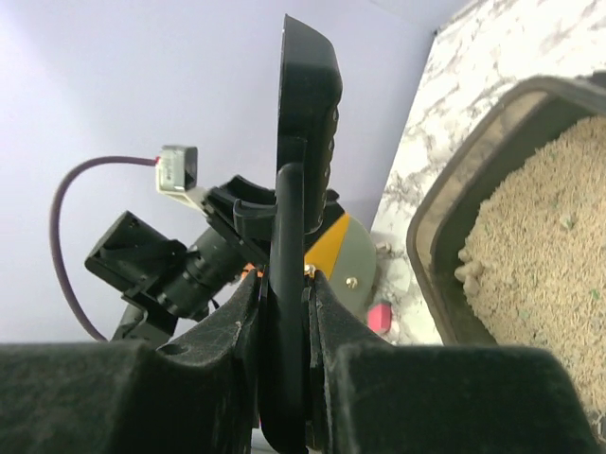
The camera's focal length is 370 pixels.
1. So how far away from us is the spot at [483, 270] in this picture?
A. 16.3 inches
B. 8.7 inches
A. 16.3 inches
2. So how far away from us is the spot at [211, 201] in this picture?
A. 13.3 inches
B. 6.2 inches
A. 13.3 inches
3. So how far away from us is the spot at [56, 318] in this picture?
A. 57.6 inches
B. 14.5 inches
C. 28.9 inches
C. 28.9 inches
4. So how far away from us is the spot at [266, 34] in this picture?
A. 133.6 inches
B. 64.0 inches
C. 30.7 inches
C. 30.7 inches
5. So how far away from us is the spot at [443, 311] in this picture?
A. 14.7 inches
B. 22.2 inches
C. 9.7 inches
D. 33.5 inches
A. 14.7 inches
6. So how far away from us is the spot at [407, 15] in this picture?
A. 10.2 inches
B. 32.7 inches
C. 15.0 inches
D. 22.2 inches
B. 32.7 inches
